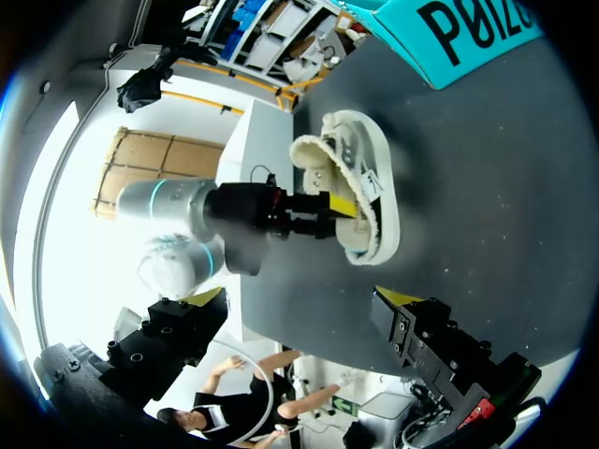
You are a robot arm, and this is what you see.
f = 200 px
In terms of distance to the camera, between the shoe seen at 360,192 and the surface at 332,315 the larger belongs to the surface at 332,315.
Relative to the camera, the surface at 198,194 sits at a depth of 23.3 centimetres.
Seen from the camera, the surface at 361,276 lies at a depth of 28.1 centimetres.
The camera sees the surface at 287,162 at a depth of 50.6 centimetres.
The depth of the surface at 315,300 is 35.8 centimetres.
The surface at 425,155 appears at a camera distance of 21.6 centimetres.
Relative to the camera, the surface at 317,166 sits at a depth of 27.8 centimetres.
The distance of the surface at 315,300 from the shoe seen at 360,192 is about 23.7 centimetres.
